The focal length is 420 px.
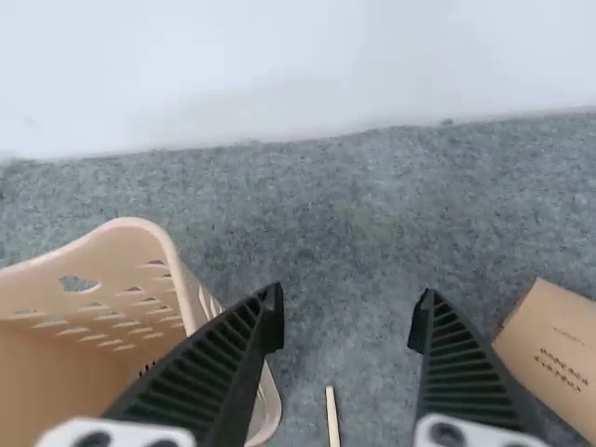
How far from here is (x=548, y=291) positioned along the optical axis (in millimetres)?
210

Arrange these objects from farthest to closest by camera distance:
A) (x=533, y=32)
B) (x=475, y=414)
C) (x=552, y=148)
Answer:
(x=552, y=148) → (x=533, y=32) → (x=475, y=414)

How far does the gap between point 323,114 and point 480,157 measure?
11.8 cm

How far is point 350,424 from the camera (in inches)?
9.33

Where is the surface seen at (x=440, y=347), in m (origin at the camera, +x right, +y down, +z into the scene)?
(0.032, 0.029, 0.100)

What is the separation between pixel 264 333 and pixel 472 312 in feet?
0.596

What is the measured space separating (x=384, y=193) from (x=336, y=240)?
0.158 ft

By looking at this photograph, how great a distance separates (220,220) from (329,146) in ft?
0.309

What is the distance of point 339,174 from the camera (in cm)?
29.6

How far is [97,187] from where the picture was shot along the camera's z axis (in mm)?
299

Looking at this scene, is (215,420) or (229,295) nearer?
(215,420)

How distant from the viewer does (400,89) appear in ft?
0.994

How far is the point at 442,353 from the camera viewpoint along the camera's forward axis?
0.098 m

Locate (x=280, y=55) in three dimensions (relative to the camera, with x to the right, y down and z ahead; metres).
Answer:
(-0.017, -0.109, 0.272)

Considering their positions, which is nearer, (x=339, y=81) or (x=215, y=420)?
(x=215, y=420)

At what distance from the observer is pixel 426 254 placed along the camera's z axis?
272mm

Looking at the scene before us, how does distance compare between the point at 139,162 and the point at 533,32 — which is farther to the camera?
the point at 139,162

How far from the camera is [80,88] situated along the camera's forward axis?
292mm

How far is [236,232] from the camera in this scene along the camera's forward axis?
0.282 m

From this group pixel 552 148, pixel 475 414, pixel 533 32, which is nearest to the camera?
pixel 475 414

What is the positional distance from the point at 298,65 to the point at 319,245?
12.1 centimetres

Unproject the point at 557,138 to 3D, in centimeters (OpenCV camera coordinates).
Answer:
(17.9, -6.1, 30.2)

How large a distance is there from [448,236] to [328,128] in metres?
0.120
